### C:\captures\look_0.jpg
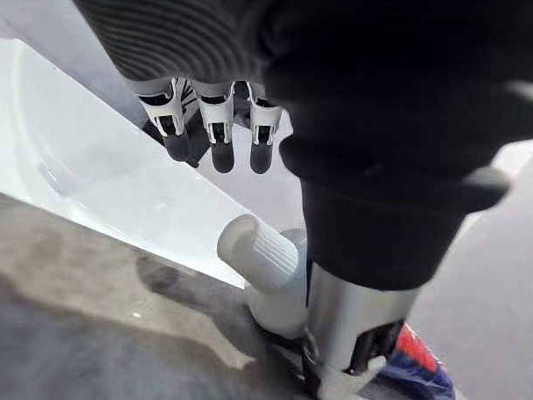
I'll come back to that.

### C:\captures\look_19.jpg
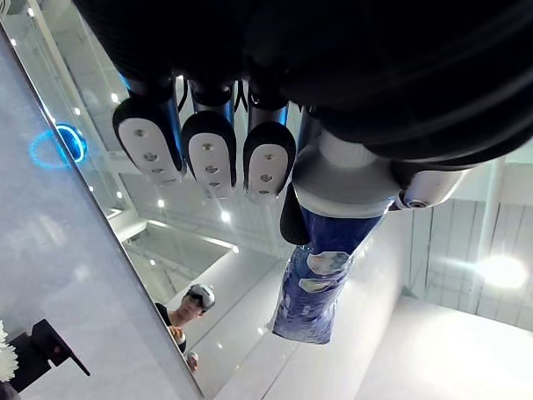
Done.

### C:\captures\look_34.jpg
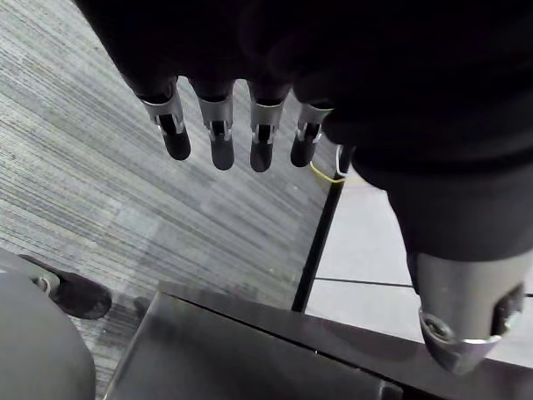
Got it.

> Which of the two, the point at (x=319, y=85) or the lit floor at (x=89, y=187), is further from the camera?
The lit floor at (x=89, y=187), it's more distant.
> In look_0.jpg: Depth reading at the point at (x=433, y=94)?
4.1cm, roughly.
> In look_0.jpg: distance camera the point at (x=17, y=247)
6.5cm or so.
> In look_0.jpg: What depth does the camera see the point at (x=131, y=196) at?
31.8cm, roughly.
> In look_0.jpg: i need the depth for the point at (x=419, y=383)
Around 12.1cm.
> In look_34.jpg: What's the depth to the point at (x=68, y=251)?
That's 51.9cm.
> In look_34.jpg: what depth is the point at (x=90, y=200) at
It's about 55.0cm away.
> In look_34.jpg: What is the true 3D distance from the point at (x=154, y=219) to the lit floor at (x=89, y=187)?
About 13.7cm, straight-line.
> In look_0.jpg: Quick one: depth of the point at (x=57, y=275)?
6.4cm, roughly.
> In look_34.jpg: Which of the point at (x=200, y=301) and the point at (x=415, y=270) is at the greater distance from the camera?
The point at (x=200, y=301), I'd say.
